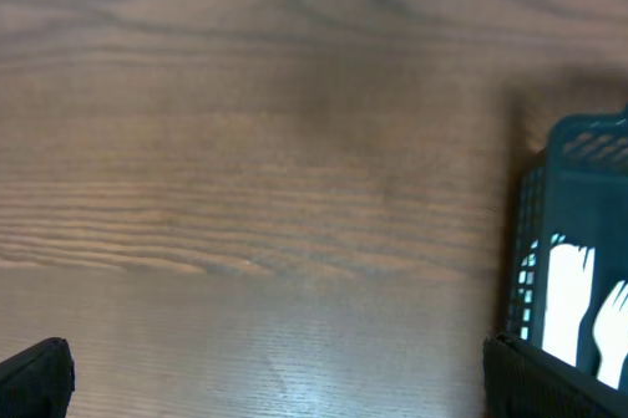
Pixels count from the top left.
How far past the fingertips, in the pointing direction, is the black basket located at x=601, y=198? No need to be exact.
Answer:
22 centimeters
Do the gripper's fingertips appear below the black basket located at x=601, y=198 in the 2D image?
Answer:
yes
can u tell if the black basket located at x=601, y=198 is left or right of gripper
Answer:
right
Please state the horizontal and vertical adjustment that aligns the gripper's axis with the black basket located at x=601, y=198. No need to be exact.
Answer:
right: 24 centimeters, down: 6 centimeters
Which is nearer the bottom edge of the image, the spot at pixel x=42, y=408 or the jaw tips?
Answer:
the spot at pixel x=42, y=408
